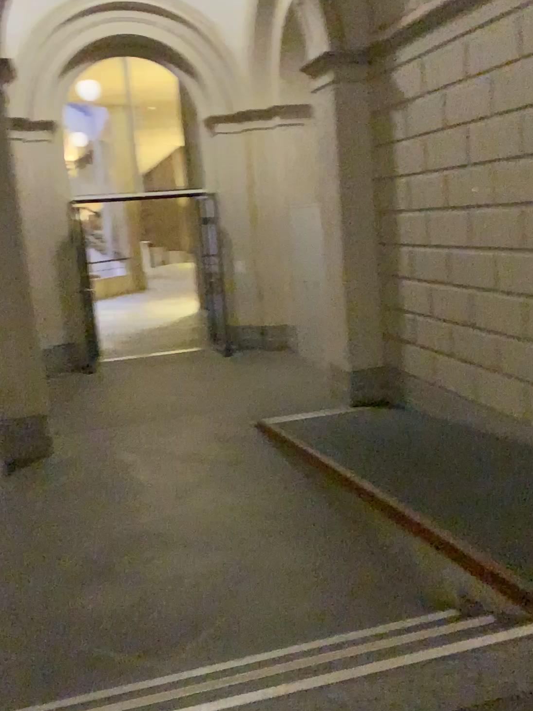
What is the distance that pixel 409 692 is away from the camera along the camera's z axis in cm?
229

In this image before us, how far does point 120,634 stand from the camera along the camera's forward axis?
11.6 ft

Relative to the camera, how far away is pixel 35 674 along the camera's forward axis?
328 centimetres

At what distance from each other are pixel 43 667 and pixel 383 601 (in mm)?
1503

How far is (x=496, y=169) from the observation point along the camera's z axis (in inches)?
193

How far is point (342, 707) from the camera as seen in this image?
88.5 inches

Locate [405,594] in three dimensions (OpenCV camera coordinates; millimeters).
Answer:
(645, 1106, 3625)

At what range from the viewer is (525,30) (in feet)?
14.5

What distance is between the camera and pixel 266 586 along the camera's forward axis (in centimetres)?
387

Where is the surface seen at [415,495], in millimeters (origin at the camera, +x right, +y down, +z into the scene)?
(793, 739, 4115)

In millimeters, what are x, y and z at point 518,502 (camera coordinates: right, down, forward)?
(1248, 727, 3833)

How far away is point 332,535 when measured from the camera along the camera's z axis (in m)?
4.39

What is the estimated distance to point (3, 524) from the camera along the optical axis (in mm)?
4900

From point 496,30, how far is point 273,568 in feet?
11.4
